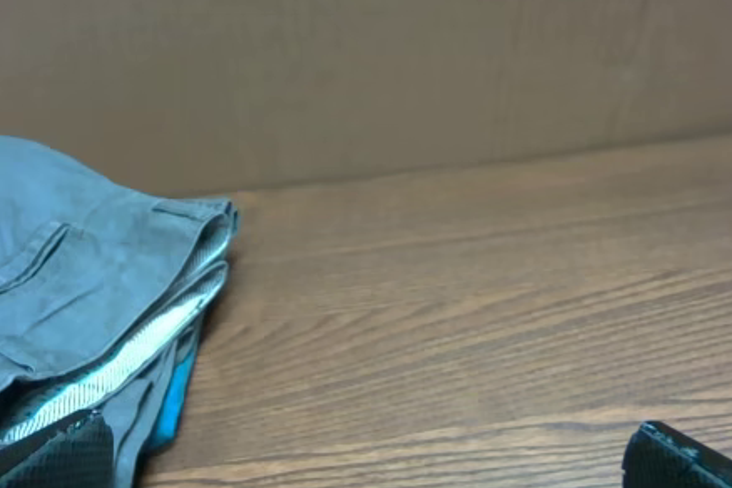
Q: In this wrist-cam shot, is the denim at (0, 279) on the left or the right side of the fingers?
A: Left, as far as I can tell.
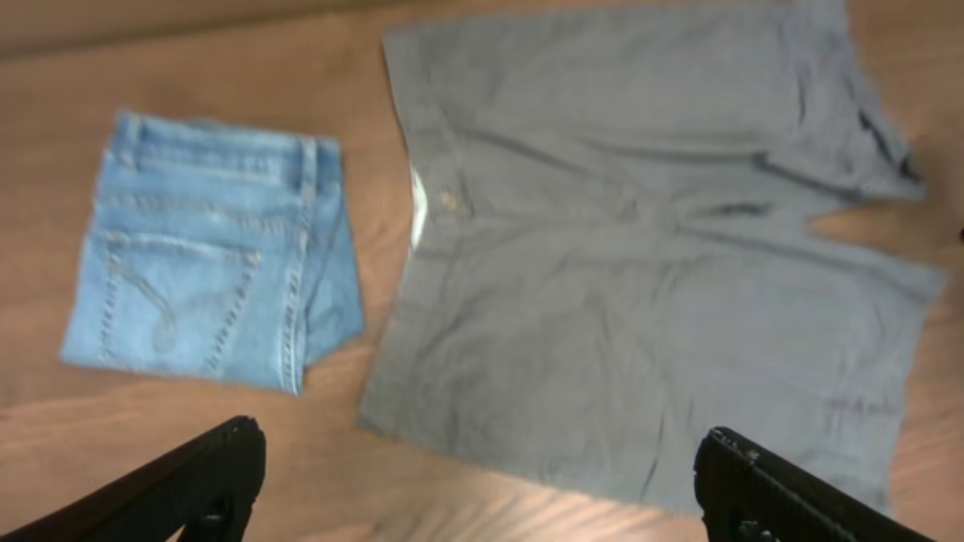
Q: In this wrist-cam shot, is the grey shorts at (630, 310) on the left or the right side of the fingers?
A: Right, as far as I can tell.
